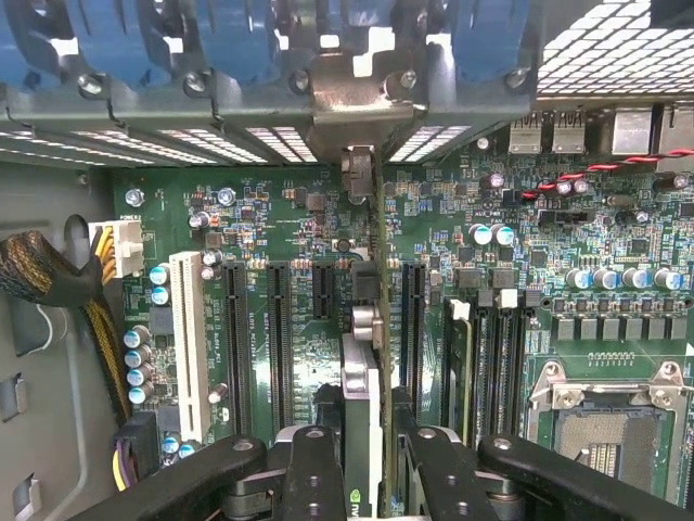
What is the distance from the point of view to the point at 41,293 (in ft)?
0.433

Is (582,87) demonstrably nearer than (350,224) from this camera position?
Yes

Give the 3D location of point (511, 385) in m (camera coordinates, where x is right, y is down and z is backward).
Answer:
(0.078, 0.057, -0.201)

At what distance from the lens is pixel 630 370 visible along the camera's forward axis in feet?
0.664

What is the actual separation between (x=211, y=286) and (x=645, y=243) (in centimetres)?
20.1

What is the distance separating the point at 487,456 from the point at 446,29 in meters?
0.090

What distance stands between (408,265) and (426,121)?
102 mm

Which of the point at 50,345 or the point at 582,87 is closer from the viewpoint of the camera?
the point at 582,87

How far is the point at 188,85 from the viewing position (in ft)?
0.266

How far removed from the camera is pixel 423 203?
0.633 feet

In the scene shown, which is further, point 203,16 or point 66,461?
point 66,461

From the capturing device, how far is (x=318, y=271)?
188 millimetres

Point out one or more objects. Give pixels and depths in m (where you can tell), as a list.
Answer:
- gpu (363,375)
- green motherboard (543,261): 0.195 m

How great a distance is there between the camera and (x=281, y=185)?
0.631ft

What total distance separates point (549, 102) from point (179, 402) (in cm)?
19.7

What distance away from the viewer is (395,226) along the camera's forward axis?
0.638 ft

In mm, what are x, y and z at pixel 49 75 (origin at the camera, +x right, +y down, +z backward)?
(-54, -35, -77)

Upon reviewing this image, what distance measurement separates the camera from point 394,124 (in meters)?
0.092
